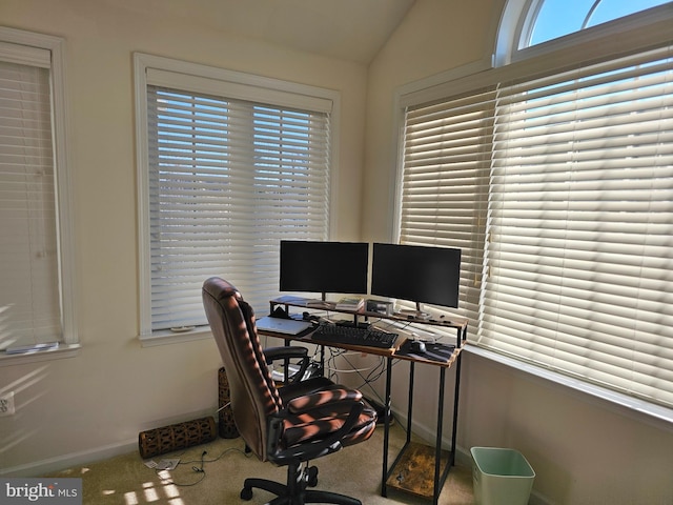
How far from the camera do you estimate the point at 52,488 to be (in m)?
2.12

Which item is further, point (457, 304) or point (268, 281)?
point (268, 281)

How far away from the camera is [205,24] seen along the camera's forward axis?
2459 mm

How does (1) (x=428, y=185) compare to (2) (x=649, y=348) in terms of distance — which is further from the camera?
(1) (x=428, y=185)

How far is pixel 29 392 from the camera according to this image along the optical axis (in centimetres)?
217

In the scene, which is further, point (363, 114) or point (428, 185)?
point (363, 114)

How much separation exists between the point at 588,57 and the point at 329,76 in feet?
5.64

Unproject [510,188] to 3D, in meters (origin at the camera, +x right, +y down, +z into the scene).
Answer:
(0.95, -0.35, 2.19)

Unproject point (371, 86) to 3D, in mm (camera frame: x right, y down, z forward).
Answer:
(273, -1283, 3096)

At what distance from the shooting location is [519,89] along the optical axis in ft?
6.93

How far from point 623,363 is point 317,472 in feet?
5.33

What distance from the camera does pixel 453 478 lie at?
2.28 metres

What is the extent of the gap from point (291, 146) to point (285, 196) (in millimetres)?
365

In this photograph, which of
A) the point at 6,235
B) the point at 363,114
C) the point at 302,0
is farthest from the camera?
the point at 363,114

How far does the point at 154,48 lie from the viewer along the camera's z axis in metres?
2.34

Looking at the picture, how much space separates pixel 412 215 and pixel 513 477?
5.36ft

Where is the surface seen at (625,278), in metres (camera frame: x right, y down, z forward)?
(1.26, 0.11, 1.74)

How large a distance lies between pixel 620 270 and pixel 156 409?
105 inches

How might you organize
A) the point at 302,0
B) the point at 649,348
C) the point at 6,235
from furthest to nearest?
the point at 302,0 → the point at 6,235 → the point at 649,348

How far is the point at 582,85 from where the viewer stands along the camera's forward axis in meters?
1.86

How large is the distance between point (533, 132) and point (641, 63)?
1.66 feet

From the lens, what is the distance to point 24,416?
7.09 ft

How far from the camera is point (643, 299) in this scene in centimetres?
169
